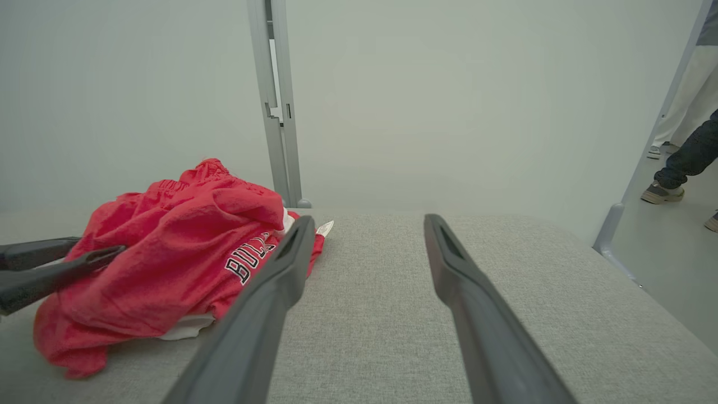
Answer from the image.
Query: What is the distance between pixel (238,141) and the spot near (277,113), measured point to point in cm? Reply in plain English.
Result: Straight-line distance, pixel (238,141) to the spot near (277,113): 13.8 cm.
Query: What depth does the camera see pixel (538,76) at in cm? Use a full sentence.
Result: From the look of it, pixel (538,76) is 65.8 cm from the camera.
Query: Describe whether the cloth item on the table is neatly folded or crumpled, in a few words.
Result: crumpled in a heap
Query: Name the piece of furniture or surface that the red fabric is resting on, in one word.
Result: table
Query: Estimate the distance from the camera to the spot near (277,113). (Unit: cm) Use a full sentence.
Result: Seen from the camera, the spot near (277,113) lies at a depth of 70.8 cm.
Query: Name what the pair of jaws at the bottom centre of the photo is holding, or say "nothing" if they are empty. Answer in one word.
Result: nothing
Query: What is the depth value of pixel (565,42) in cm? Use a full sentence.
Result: The range from the camera to pixel (565,42) is 62.5 cm.
